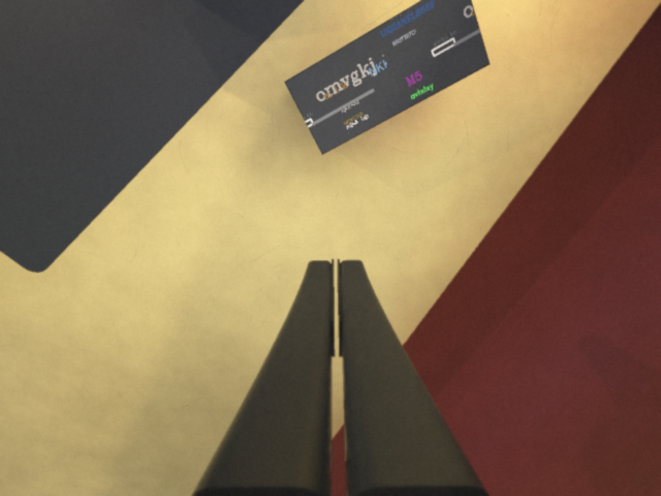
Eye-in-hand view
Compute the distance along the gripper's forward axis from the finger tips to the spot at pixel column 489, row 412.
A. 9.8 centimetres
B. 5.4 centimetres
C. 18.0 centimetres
C

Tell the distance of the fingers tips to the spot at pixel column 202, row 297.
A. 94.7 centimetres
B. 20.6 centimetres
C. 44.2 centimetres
B

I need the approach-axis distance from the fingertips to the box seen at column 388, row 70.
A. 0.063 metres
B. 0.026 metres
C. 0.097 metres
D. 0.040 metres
C

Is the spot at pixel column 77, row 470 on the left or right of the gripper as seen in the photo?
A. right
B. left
B

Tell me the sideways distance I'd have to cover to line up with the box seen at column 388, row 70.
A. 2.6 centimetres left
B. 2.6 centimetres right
B

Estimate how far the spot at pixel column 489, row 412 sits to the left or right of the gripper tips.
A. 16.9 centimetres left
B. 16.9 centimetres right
B

